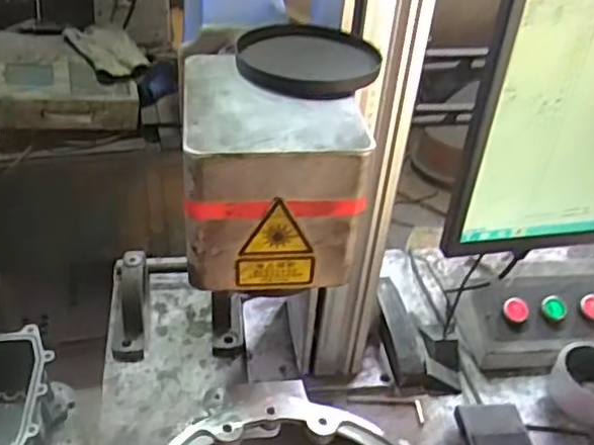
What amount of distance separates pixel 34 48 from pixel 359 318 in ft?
3.680

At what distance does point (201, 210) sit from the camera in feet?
1.103

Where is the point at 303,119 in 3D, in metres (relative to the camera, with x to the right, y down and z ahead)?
(0.003, -0.055, 0.346)

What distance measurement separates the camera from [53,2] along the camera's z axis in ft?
7.852

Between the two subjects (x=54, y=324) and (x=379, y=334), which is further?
(x=54, y=324)

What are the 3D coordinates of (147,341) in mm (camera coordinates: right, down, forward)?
(-187, 149, 793)

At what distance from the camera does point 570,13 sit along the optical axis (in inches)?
19.81

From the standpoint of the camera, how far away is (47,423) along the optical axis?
3.354 feet

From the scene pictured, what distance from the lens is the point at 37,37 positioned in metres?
1.472

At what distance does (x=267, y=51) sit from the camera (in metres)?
0.399

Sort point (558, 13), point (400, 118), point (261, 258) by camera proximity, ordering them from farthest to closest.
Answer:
point (400, 118) > point (558, 13) > point (261, 258)

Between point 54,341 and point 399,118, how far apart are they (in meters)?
1.569

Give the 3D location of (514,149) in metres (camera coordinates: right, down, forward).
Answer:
(0.189, -0.064, 0.572)

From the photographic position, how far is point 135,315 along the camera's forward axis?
0.772 m

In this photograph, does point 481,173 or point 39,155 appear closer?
point 481,173

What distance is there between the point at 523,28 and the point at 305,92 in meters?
0.214

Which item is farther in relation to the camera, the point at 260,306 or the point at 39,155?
the point at 39,155

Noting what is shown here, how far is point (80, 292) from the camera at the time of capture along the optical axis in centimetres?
184.0

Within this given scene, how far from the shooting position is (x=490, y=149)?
56.6 cm

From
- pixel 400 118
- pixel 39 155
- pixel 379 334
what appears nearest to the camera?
pixel 400 118

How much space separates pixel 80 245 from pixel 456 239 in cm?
140.1

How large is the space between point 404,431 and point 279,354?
0.167 metres

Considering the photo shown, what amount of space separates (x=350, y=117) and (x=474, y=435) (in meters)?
0.464
